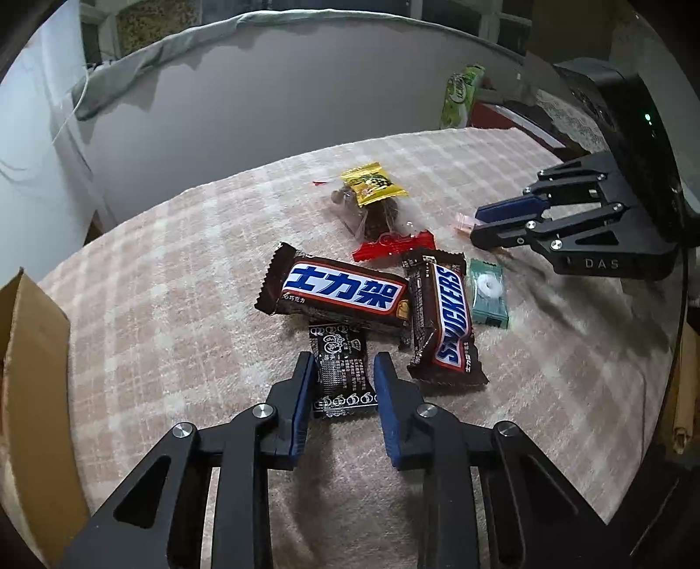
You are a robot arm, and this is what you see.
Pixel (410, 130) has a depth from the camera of 752 mm.
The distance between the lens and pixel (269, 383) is 119 mm.
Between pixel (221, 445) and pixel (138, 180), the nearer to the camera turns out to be pixel (221, 445).
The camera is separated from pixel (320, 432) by 106 mm.
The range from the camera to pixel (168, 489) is 41 mm.
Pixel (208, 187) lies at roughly 210 mm from the camera.
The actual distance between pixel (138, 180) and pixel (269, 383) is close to 654 mm.
